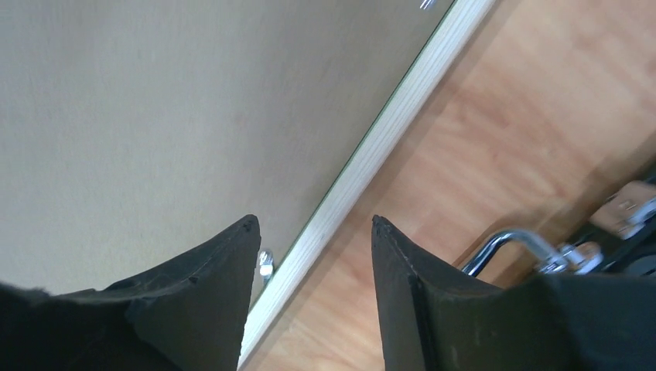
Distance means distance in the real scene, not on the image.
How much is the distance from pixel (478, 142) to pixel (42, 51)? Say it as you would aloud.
twenty-five centimetres
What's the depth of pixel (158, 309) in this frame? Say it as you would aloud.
six centimetres
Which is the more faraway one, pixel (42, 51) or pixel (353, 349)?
pixel (353, 349)
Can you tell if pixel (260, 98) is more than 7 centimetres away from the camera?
yep
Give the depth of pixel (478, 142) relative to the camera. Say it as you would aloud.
nineteen centimetres
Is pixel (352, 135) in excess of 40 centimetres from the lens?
nope
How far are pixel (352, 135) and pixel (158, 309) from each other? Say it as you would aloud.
fourteen centimetres
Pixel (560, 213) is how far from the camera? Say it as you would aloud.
twenty centimetres
